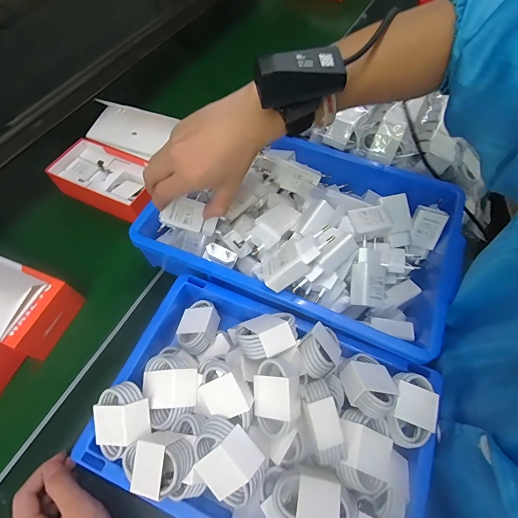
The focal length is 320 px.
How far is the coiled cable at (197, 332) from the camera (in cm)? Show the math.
Edges: (209, 301), (188, 353)
True span ~ 6.5 cm
Span in pixels = sqrt((209 - 188)**2 + (353 - 301)**2) = 56 px
Depth = focal length * true span / span in pixels = 320 * 6.5 / 56 = 37.1 cm
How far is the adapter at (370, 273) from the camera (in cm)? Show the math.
Edges: (370, 246), (366, 307)
True span ~ 6.9 cm
Span in pixels = sqrt((370 - 366)**2 + (307 - 246)**2) = 61 px
Depth = focal length * true span / span in pixels = 320 * 6.9 / 61 = 36.2 cm
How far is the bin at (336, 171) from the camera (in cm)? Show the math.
Edges: (138, 216), (445, 326)
True span ~ 41.4 cm
Span in pixels = sqrt((445 - 138)**2 + (326 - 216)**2) = 326 px
Depth = focal length * true span / span in pixels = 320 * 41.4 / 326 = 40.6 cm
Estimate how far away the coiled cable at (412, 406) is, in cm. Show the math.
Edges: (418, 374), (408, 449)
True span ~ 7.1 cm
Span in pixels = sqrt((418 - 408)**2 + (449 - 374)**2) = 76 px
Depth = focal length * true span / span in pixels = 320 * 7.1 / 76 = 29.9 cm
